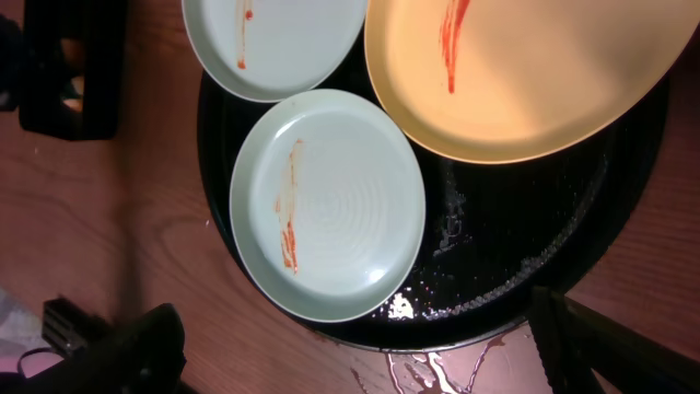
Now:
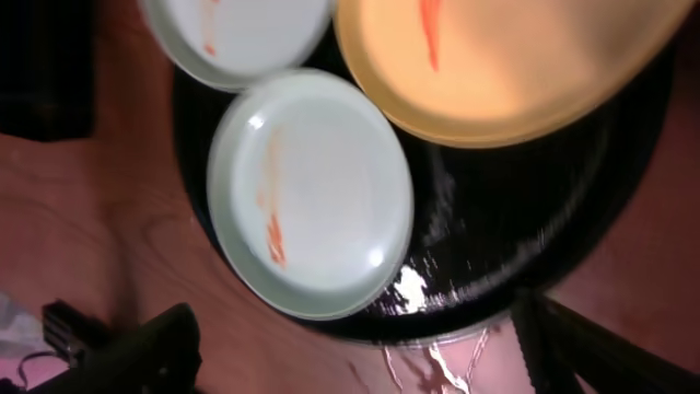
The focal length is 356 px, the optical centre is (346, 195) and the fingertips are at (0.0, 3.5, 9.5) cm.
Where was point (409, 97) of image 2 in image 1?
[428, 120]
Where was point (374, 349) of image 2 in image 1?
[378, 356]
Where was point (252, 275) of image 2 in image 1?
[264, 278]
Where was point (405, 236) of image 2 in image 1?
[416, 247]
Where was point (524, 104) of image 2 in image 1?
[538, 128]
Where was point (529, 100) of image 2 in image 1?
[543, 124]
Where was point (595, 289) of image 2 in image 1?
[594, 303]
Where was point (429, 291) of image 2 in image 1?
[435, 304]
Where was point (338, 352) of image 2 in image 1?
[343, 358]
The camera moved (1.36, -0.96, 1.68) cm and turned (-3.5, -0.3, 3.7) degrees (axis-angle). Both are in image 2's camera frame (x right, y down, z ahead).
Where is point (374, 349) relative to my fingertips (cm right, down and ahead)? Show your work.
Match in image 1: (378, 356)
Lens distortion: small
With the camera's turn undone = (378, 356) rotated by (3.5, 0.3, -3.7) degrees = (388, 328)
Disparity in y = 328 − 349 = -21 px
Pixels from centre = 328 − 195 = 133 px
Depth = (focal length × move down − pixels from centre × move ahead) ÷ disparity = (356 × (-0.96) − 133 × 1.68) ÷ (-21) = (-341.76 − 223.44) ÷ (-21) = -565.2 ÷ (-21) = 26.9 cm
Right of the camera = (x − centre x) × depth ÷ focal length = (374 − 346) × 26.9 ÷ 356 = 2.1 cm
Down from the camera = (y − centre y) × depth ÷ focal length = (349 − 195) × 26.9 ÷ 356 = 11.6 cm
Offset = (right, down, depth) − fingertips = (2.1, 11.6, 26.9) − (0.0, 3.5, 9.5) = (2.1, 8.1, 17.4) cm
Would closing now pinch that exact spot? no
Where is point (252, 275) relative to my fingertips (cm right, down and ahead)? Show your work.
Match in image 1: (264, 278)
Lens distortion: small
With the camera's turn undone = (264, 278) rotated by (3.5, 0.3, -3.7) degrees = (272, 260)
Disparity in x = 272 − 252 = 20 px
Pixels from centre = 272 − 346 = -74 px
Depth = (focal length × move right − pixels from centre × move ahead) ÷ disparity = (356 × 1.36 − (-74) × 1.68) ÷ 20 = (484.16 − (-124.32)) ÷ 20 = 608.48 ÷ 20 = 30.4 cm
Right of the camera = (x − centre x) × depth ÷ focal length = (252 − 346) × 30.4 ÷ 356 = -8.0 cm
Down from the camera = (y − centre y) × depth ÷ focal length = (275 − 195) × 30.4 ÷ 356 = 6.8 cm
Offset = (right, down, depth) − fingertips = (-8.0, 6.8, 30.4) − (0.0, 3.5, 9.5) = (-8.0, 3.3, 20.9) cm
Would closing now pinch that exact spot? no
